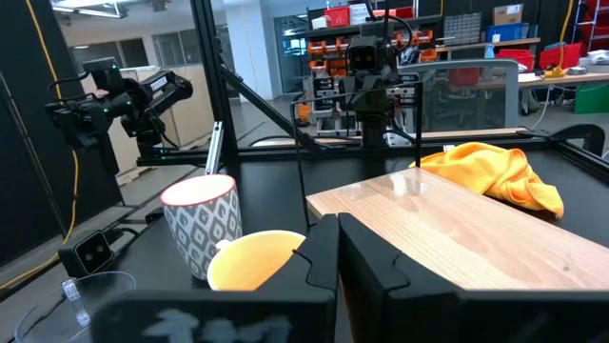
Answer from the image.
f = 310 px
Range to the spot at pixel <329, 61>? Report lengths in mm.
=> 2211 millimetres.
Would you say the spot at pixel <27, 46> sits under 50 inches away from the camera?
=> No.
